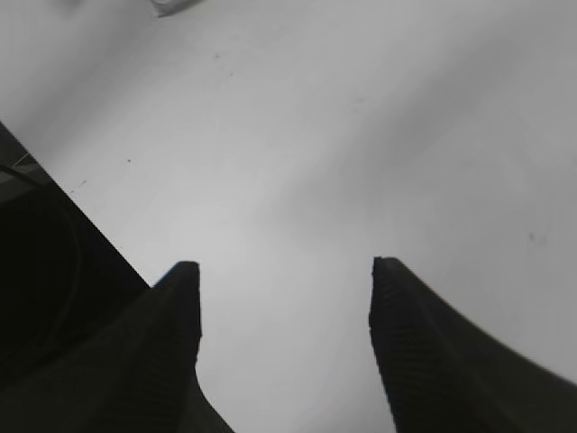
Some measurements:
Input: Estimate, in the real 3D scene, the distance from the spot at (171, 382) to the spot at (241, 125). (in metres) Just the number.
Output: 0.25
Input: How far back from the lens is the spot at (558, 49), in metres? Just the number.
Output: 0.32
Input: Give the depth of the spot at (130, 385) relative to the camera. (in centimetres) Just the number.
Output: 7
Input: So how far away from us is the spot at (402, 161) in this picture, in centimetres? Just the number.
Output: 33
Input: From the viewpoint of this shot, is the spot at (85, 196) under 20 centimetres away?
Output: no
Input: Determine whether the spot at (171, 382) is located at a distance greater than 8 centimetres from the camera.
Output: yes
